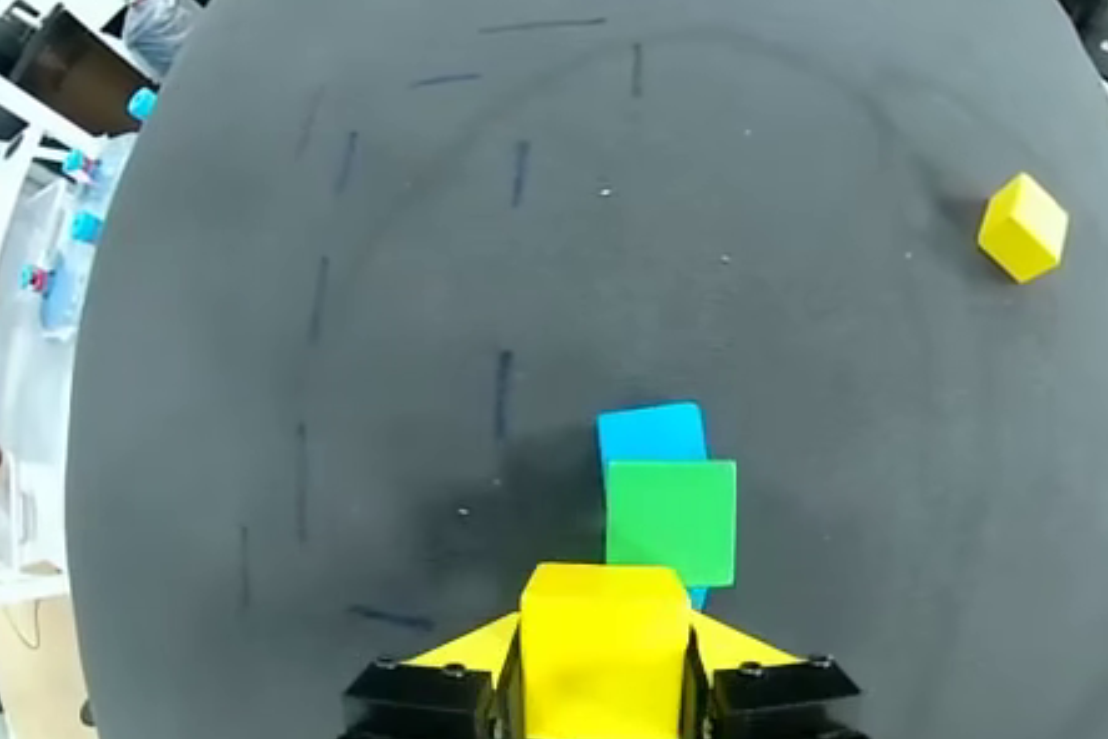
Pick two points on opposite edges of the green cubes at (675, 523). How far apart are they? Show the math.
True size ~ 3.0 cm
Edges: (607, 523), (734, 523)
Apparent size = 734 - 607 = 127 px
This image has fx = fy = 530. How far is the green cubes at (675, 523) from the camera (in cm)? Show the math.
Depth = focal length * true size / apparent size = 530 * 3.0 / 127 = 12.5 cm
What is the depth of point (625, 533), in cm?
11.9
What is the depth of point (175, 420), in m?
0.194
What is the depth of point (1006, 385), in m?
0.173
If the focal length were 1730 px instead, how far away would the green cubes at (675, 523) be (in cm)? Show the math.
Depth = focal length * true size / apparent size = 1730 * 3.0 / 127 = 40.9 cm
